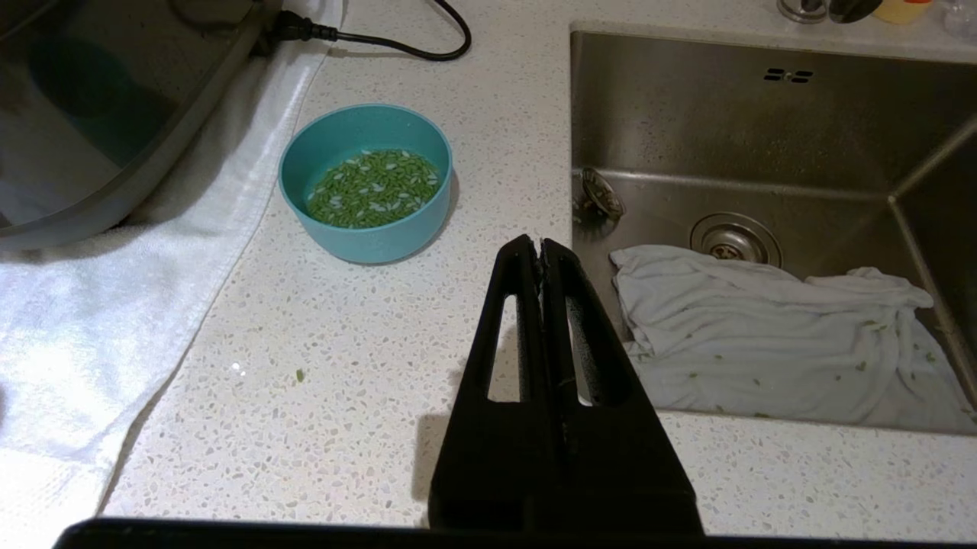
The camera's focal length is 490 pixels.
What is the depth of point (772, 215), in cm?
64.0
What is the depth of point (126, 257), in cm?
33.9
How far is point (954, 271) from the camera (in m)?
0.574
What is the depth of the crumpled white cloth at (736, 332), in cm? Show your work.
Real span ≈ 36.6 cm
Edges: (625, 323), (942, 351)
Apparent span = √((942 − 625)² + (351 − 323)²) = 318 px
Distance = focal length × real span / apparent span = 490 × 36.6 / 318 = 56.4 cm
